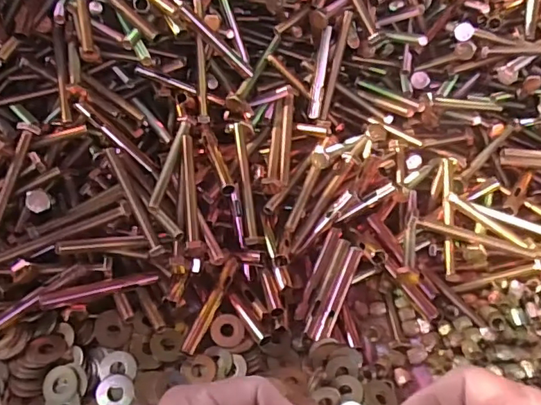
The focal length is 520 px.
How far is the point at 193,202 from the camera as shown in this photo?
0.400m

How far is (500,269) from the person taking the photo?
0.442 m

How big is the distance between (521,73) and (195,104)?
0.320m

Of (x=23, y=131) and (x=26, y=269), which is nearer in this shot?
(x=26, y=269)

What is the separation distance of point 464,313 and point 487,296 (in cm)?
2.7

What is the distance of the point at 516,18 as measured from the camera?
0.528 metres

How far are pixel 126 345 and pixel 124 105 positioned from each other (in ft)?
0.677

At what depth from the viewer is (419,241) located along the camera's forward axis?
445 millimetres

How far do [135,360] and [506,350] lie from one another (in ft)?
0.874

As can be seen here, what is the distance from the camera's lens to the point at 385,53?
52.3 centimetres

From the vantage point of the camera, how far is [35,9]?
427 millimetres

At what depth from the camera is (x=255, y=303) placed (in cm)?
40.4

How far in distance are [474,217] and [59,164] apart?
356 millimetres

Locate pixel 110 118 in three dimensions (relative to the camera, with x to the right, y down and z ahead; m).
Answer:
(-0.136, -0.071, 0.445)

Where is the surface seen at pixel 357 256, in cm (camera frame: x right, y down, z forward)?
(6.9, 4.3, 41.3)

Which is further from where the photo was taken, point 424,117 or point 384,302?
point 424,117

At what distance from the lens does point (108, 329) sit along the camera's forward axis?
0.374 meters

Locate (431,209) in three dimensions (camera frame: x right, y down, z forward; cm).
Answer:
(14.3, 0.6, 46.4)

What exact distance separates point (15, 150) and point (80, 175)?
0.175 feet

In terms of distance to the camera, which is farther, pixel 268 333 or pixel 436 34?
pixel 436 34

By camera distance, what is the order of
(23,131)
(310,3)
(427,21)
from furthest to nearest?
(427,21), (310,3), (23,131)

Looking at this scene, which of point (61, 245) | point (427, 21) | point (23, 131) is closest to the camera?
point (61, 245)

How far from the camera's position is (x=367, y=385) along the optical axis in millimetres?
368
